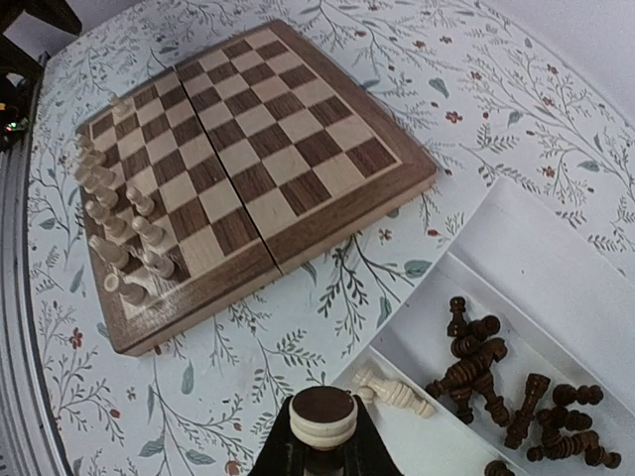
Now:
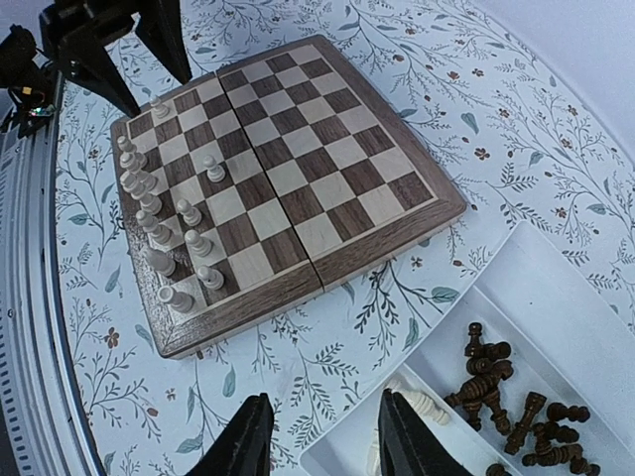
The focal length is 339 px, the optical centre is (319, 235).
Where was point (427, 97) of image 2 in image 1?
[391, 67]
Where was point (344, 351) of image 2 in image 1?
[308, 338]
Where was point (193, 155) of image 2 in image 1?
[149, 146]
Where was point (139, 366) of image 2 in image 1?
[101, 366]
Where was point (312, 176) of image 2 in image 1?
[264, 152]
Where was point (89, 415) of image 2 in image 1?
[58, 419]
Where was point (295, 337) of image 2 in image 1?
[253, 326]
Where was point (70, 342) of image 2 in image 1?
[40, 346]
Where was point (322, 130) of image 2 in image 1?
[276, 107]
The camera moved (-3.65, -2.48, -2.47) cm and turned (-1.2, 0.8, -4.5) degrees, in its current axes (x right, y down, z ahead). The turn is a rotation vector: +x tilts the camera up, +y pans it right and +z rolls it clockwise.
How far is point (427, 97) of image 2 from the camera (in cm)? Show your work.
Match in image 1: (391, 67)
Lens distortion: too large to triangulate
Depth: about 35.8 cm
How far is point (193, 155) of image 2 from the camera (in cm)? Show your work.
Match in image 1: (149, 146)
Lens distortion: too large to triangulate
Depth: about 30.9 cm
